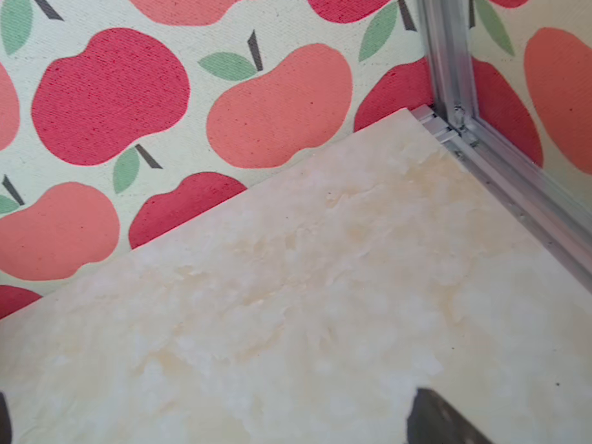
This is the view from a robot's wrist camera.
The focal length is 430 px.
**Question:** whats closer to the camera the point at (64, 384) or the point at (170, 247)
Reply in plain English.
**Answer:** Measured from the camera, the closer of the point at (64, 384) and the point at (170, 247) is the point at (64, 384).

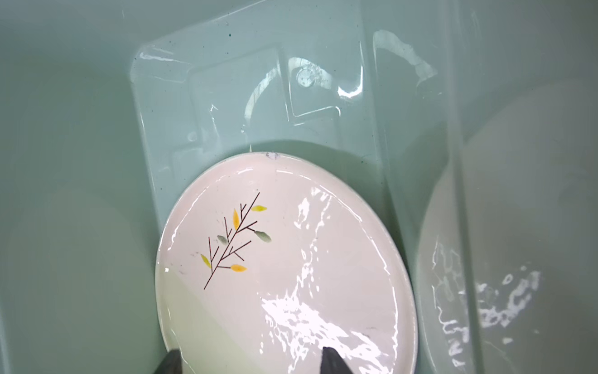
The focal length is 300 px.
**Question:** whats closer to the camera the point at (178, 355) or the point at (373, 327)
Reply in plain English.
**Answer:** Measured from the camera, the closer of the point at (178, 355) and the point at (373, 327) is the point at (178, 355).

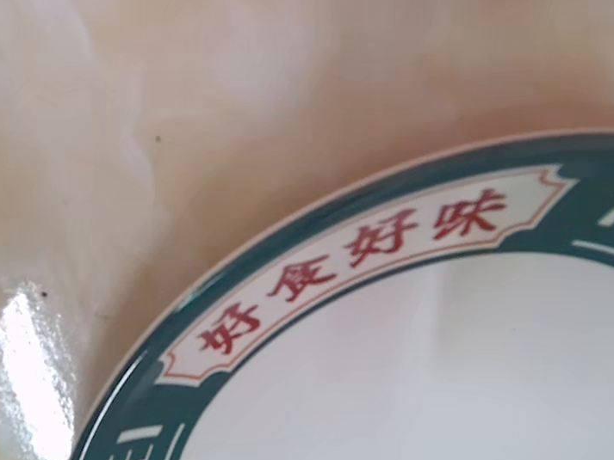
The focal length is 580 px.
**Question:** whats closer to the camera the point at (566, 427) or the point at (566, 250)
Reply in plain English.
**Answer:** Measured from the camera, the closer of the point at (566, 427) and the point at (566, 250) is the point at (566, 250).

